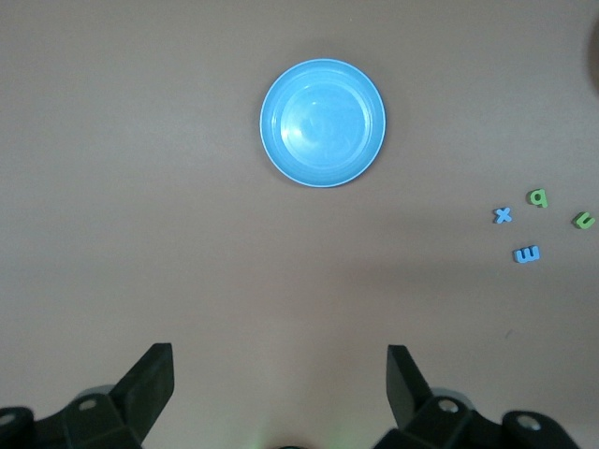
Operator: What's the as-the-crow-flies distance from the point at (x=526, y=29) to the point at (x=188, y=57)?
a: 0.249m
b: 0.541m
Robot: b
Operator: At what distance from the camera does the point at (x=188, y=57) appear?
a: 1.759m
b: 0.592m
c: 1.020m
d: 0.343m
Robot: b
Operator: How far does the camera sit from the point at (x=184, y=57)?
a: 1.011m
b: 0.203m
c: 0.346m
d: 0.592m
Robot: d
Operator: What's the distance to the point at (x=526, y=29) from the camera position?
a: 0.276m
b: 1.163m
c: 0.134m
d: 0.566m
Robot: d
